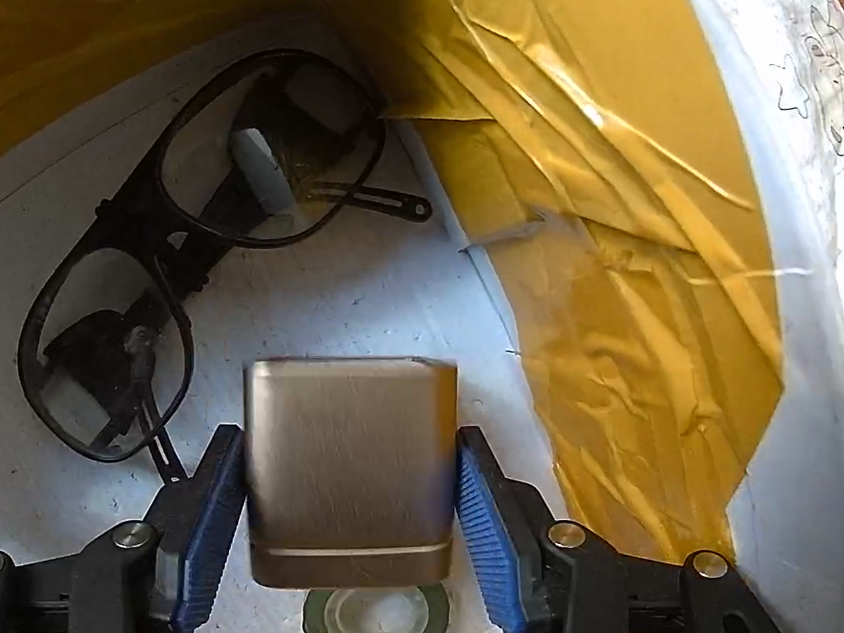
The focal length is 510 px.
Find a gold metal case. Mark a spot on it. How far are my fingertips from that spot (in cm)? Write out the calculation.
Where the fingertips would meet: pixel (351, 446), depth ~ 12.9 cm
Gold metal case: pixel (348, 464), depth ~ 10.5 cm
Forward = object depth - fingertip depth = 10.5 - 12.9 = -2.4 cm
Right of the fingertips ~ -0.1 cm
Down from the fingertips ~ -0.3 cm
Straight-line distance = sqrt(forward**2 + right**2 + down**2) = sqrt((-2.4)**2 + (-0.1)**2 + (-0.3)**2) = 2.4 cm
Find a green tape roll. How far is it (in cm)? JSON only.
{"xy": [376, 621], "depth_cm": 14.5}
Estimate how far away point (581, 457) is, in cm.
12.1
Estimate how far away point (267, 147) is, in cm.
14.5
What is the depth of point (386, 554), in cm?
10.4
